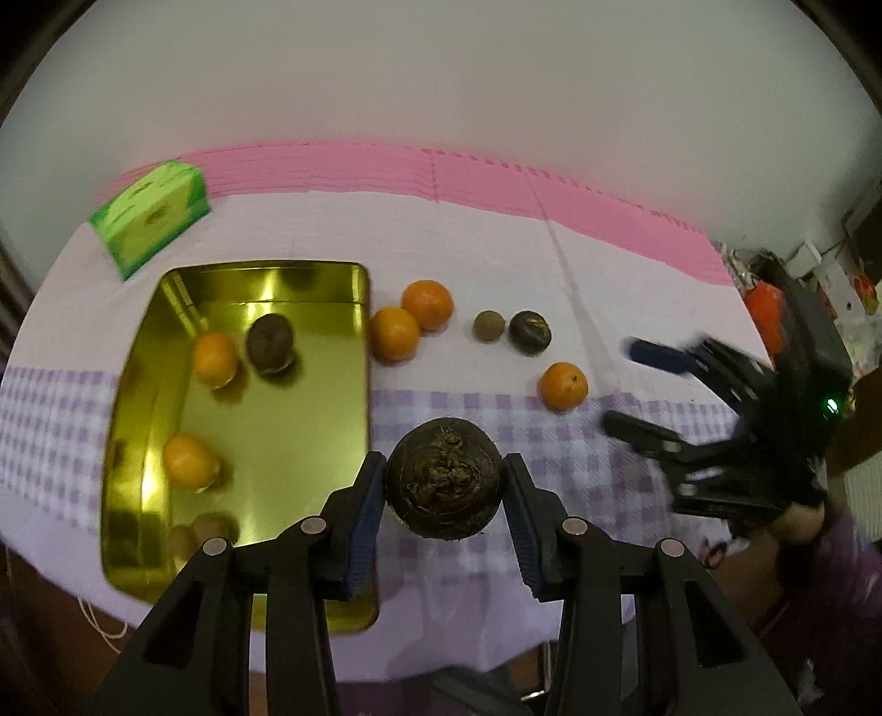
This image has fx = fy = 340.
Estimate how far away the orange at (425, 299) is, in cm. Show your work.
Physical size ≈ 4.0 cm
Edge pixels: (411, 284), (446, 322)
Size in pixels = √((446 − 411)² + (322 − 284)²) = 52 px
Distance = focal length × physical size ÷ size in pixels = 340 × 4.0 ÷ 52 = 26.2 cm
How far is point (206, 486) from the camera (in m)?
0.165
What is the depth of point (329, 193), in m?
0.335
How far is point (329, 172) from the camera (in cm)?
35.6
